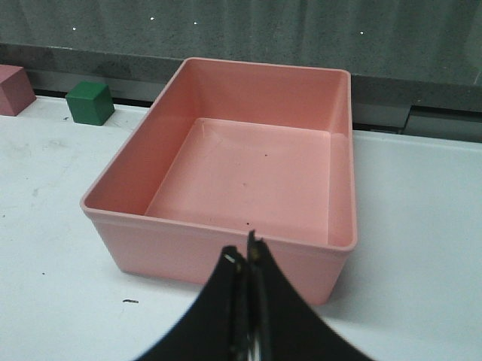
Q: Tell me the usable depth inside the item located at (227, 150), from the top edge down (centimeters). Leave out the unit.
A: 9.8
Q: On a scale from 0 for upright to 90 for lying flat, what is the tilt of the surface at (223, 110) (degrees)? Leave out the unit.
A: 2
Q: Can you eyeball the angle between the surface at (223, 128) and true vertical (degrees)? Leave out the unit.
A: 90
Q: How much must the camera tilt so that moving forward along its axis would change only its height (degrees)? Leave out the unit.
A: 46
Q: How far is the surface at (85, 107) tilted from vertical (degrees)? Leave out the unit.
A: 6
